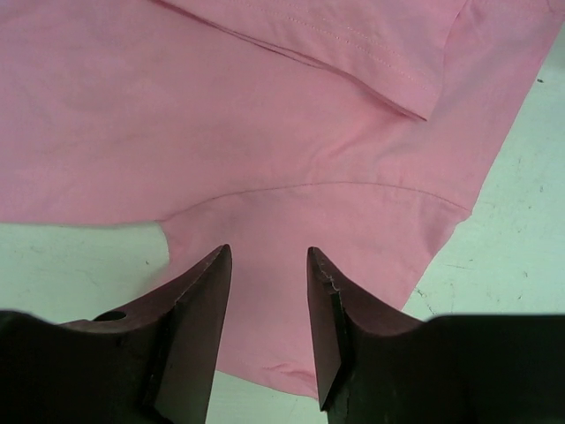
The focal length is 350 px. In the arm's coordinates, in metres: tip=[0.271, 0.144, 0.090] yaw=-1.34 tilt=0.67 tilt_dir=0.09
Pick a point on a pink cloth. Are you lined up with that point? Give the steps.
Pink cloth: pixel (277, 128)
Where the gripper would land, going straight down: (260, 217)
Error right in the picture ≈ 0.011 m
Error up in the picture ≈ 0.055 m
Picture right, in the arm's axes = (cos(yaw), sin(yaw)) = (cos(-1.34), sin(-1.34)) = (0.229, -0.973)
Picture up, in the arm's axes = (-sin(yaw), cos(yaw)) = (0.973, 0.229)
Move = error right × picture right + error up × picture up = 0.011 × (0.229, -0.973) + 0.055 × (0.973, 0.229) = (0.056, 0.002) m
New position = tip + move = (0.271, 0.144) + (0.056, 0.002) = (0.327, 0.146) m
Length of the move = √(0.056² + 0.002²) = 0.056 m
Lined up (within 0.02 m)? 0.056 ≥ 0.02, so no
